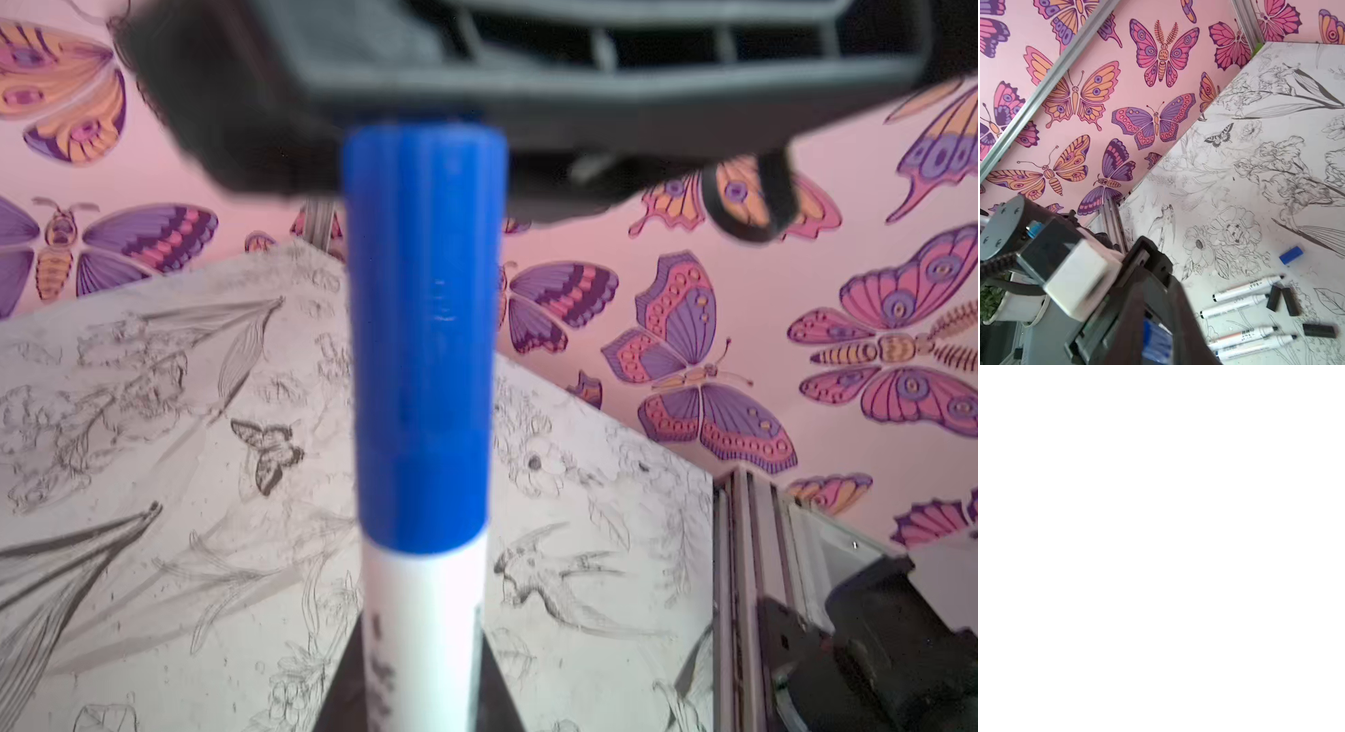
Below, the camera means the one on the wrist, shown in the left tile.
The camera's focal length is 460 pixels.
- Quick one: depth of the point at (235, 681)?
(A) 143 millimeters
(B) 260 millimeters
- (B) 260 millimeters
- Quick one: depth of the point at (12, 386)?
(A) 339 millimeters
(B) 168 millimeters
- (A) 339 millimeters
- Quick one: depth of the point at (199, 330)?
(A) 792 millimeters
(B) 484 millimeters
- (B) 484 millimeters
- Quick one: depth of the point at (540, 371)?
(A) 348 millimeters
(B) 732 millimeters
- (B) 732 millimeters
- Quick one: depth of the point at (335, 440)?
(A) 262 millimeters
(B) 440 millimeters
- (B) 440 millimeters
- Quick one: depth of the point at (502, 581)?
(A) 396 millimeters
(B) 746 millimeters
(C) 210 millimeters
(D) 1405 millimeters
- (A) 396 millimeters
